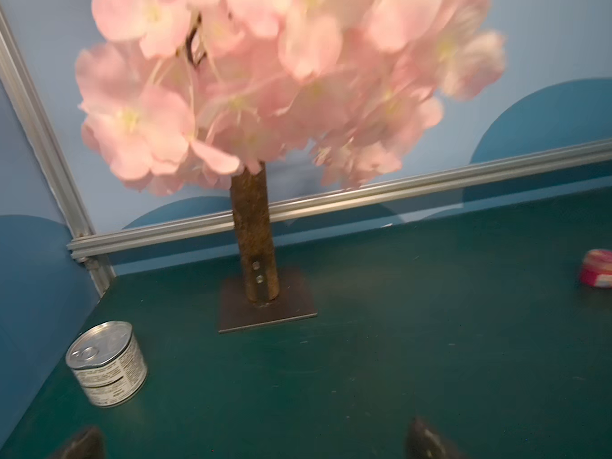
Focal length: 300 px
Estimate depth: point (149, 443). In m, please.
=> about 0.256m
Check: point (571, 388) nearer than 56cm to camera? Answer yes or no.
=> yes
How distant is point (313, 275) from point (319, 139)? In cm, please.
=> about 30.2cm
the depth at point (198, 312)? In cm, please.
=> about 42.2cm
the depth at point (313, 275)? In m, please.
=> about 0.484m
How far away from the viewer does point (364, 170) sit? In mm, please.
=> about 246mm
